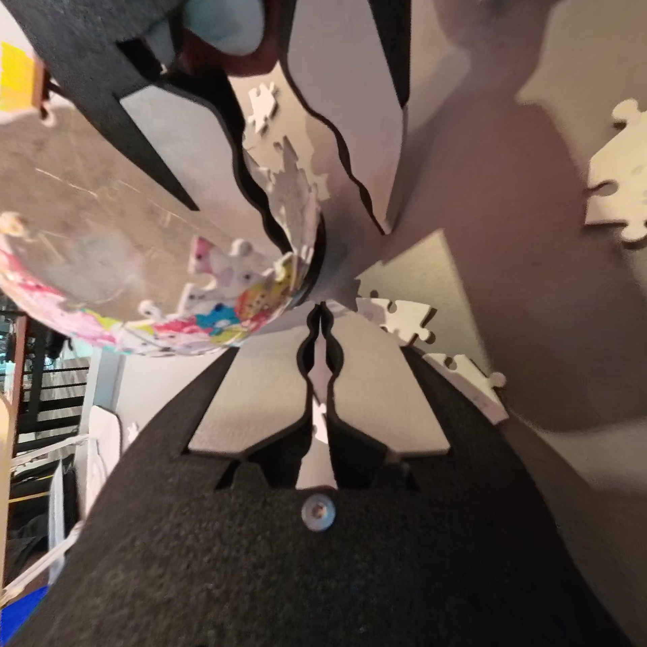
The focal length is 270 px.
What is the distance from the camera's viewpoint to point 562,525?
95 millimetres

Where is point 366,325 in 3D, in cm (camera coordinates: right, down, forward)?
(1.7, 0.1, 10.7)

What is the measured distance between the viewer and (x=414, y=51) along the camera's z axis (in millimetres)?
137

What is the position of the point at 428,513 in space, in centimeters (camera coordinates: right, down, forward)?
(1.9, 3.4, 4.9)

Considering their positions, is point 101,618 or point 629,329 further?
point 629,329

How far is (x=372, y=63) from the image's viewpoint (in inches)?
3.16

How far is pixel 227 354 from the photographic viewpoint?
92 millimetres

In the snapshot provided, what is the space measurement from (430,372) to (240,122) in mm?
113

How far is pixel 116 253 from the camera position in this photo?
13.7 cm

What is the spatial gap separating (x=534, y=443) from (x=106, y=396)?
0.56 m

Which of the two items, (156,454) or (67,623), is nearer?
(67,623)

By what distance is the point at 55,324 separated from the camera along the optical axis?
8.7 centimetres

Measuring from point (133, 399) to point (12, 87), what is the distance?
2115mm

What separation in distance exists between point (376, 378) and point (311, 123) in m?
0.18

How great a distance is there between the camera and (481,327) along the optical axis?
0.11 metres

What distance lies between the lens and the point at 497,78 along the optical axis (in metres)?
0.11

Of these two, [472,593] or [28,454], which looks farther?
[28,454]
